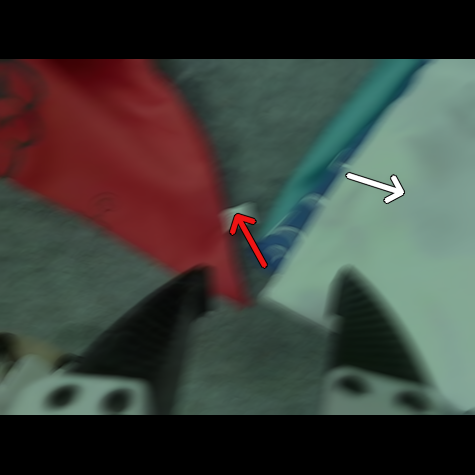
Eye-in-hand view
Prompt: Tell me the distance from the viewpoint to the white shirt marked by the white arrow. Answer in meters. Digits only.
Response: 0.188

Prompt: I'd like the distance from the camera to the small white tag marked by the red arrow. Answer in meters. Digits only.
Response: 0.222

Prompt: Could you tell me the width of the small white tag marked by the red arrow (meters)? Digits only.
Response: 0.016

